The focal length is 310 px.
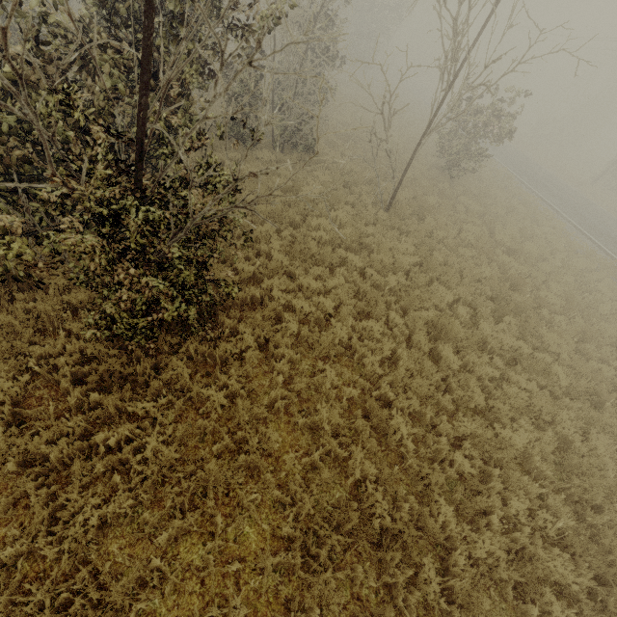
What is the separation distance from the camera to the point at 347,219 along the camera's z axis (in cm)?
1026

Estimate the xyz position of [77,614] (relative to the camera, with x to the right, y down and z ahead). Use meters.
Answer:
(-2.45, 3.24, 3.27)

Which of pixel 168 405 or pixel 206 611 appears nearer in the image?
pixel 206 611

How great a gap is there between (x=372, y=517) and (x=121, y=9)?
8579 mm

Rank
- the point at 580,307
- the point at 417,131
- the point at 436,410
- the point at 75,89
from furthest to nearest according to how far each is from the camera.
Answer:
the point at 417,131 > the point at 580,307 > the point at 436,410 > the point at 75,89

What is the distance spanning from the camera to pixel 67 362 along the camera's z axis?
477cm

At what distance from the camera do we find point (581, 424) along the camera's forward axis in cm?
689

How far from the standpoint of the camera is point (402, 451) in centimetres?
555

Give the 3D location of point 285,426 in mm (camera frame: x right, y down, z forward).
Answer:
(-391, 2038, 5324)

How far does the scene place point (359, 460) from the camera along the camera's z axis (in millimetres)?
4641

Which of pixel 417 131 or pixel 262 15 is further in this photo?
pixel 417 131

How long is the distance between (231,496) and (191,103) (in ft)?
21.7

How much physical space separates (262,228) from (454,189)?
521 inches

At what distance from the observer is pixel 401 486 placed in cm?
499

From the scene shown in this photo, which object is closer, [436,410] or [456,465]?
[456,465]

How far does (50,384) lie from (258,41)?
547 centimetres

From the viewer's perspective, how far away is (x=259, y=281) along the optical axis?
25.3ft

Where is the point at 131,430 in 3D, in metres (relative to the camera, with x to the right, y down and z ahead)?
(-2.55, 1.76, 4.45)

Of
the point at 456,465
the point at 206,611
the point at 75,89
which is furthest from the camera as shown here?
the point at 456,465

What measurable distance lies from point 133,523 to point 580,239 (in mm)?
22783

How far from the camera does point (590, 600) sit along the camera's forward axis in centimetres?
475

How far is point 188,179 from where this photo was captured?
4.55m
